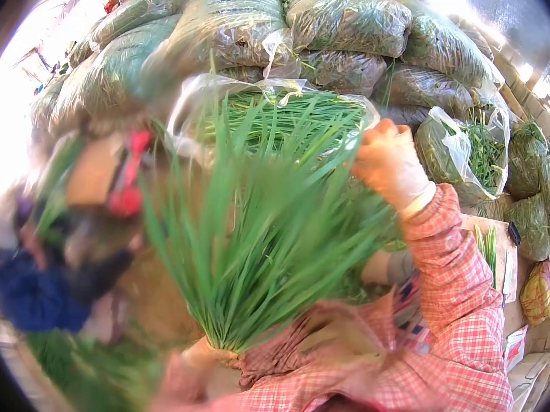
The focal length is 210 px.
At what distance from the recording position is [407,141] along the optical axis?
211mm

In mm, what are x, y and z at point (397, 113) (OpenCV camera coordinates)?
(574, -444, 808)

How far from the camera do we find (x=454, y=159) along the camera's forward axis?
43.6 cm

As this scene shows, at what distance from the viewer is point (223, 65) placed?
618 mm

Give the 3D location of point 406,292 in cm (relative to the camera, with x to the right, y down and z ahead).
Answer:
(31.5, 21.0, 40.8)

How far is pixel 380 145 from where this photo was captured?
0.208 metres

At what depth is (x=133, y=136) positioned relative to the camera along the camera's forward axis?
0.808 metres

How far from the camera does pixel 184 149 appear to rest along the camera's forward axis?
21.85 inches

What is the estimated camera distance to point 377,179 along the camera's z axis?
22.0 cm

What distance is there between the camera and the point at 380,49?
0.544m

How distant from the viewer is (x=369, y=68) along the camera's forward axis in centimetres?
64.0

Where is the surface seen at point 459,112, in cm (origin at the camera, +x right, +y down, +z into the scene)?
(91.7, -47.8, 67.3)
